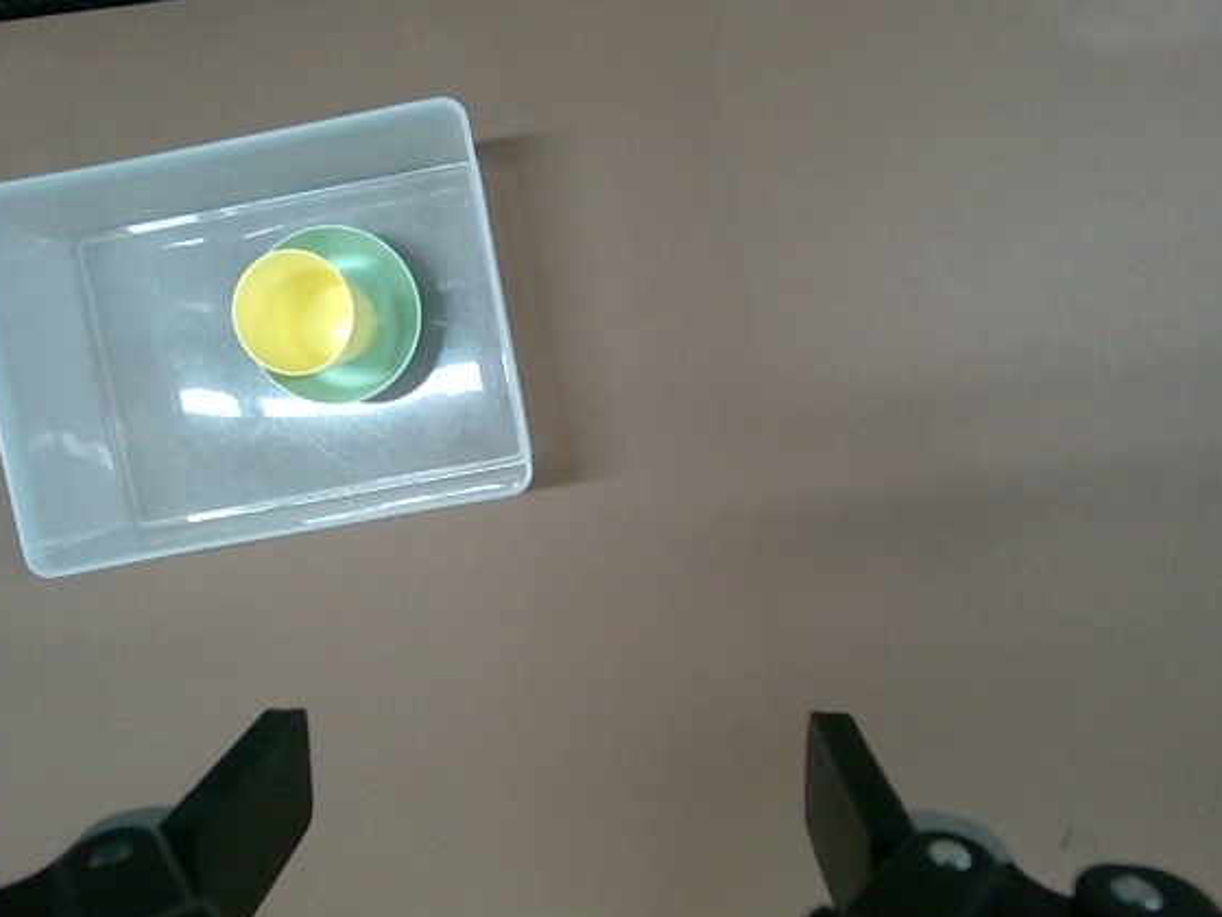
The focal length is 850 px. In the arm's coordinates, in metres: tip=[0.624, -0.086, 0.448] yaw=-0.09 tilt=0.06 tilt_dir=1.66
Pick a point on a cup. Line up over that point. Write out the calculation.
Cup: pixel (302, 319)
Spot straight below the gripper: (605, 513)
Offset right in the image ≈ -0.192 m
Offset up in the image ≈ 0.135 m
Image right, in the arm's axes = (cos(yaw), sin(yaw)) = (cos(-0.09), sin(-0.09)) = (0.996, -0.090)
Image up, in the arm's axes = (-sin(yaw), cos(yaw)) = (0.090, 0.996)
Move = offset right * image right + offset up * image up = -0.192 * (0.996, -0.090) + 0.135 * (0.090, 0.996) = (-0.179, 0.152) m
Target = tip + move = (0.624, -0.086) + (-0.179, 0.152) = (0.445, 0.066) m
Length of the move = sqrt((-0.179)^2 + 0.152^2) = 0.235 m
Lined up before the move (within 0.02 m)? 0.235 >= 0.02, so no
